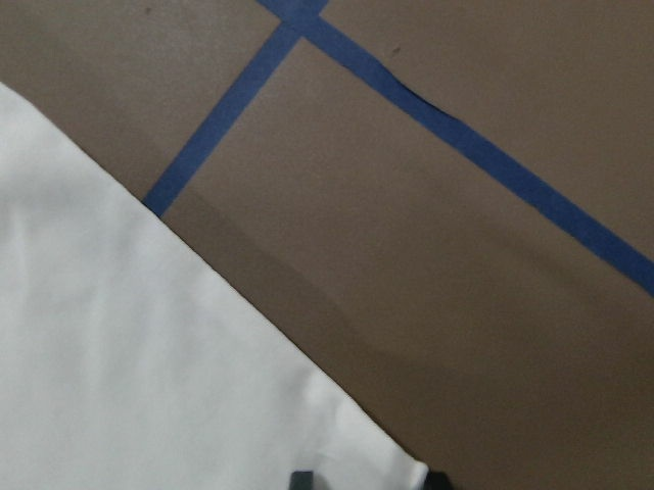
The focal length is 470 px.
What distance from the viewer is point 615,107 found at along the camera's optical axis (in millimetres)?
169

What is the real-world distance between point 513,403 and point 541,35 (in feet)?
0.439

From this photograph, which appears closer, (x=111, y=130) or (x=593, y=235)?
(x=593, y=235)

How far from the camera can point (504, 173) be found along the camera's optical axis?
0.171m

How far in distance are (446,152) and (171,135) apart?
10.6cm

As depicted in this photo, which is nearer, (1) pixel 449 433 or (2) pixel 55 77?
(1) pixel 449 433

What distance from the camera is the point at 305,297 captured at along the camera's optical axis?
0.175 m

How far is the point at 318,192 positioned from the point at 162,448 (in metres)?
0.107

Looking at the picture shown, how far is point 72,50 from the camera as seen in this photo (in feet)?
0.627

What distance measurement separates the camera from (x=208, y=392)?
16.6 centimetres

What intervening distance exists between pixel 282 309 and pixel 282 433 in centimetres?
4.3

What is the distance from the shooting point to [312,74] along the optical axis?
0.593 ft

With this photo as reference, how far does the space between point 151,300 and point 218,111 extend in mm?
76

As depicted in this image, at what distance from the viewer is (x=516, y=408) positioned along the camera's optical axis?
0.166 meters

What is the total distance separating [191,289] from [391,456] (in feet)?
0.307

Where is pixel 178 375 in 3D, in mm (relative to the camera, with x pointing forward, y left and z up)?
(168, 53, -47)

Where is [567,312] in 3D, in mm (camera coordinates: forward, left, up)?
(166, -84, -24)

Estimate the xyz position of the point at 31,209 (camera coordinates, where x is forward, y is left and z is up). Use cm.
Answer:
(18.6, 11.7, 1.3)

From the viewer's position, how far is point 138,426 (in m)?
0.169

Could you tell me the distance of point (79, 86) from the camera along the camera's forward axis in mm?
190
